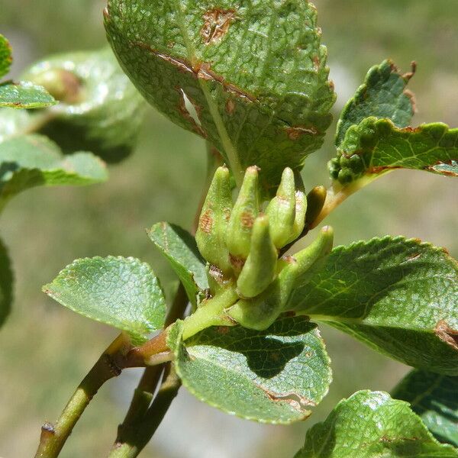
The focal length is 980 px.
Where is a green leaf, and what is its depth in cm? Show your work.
Position in the image: (255, 369)
Endpoints: (175, 361), (330, 376)
Span in pixels = √((330 - 175)² + (376 - 361)²) = 156 px
Actual span ≈ 1.1 cm
Depth = focal length · actual span / span in pixels = 980 · 1.1 / 156 = 6.9 cm
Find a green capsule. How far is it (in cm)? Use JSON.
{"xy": [216, 221], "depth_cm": 6.9}
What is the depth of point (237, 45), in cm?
7.2
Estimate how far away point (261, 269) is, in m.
0.06
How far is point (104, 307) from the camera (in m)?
0.08
